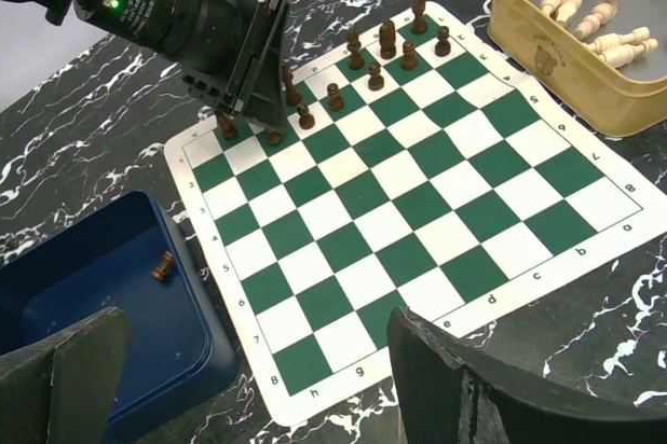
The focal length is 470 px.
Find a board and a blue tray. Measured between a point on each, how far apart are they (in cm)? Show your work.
Board: at (448, 199), depth ≈ 38.9 cm
Blue tray: at (82, 274), depth ≈ 46.2 cm
Offset in the image plane ≈ 34.1 cm
Depth offset = 46.2 − 38.9 = 7.3 cm
Distance = √(offset in the image plane² + depth offset²) = √(34.1² + 7.3²) = 34.9 cm
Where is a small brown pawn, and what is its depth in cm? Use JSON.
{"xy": [375, 83], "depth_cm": 46.1}
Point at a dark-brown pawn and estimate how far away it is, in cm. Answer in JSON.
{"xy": [410, 61], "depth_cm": 46.1}
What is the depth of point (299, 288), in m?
0.391
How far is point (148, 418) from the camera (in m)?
0.350
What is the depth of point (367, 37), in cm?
50.2
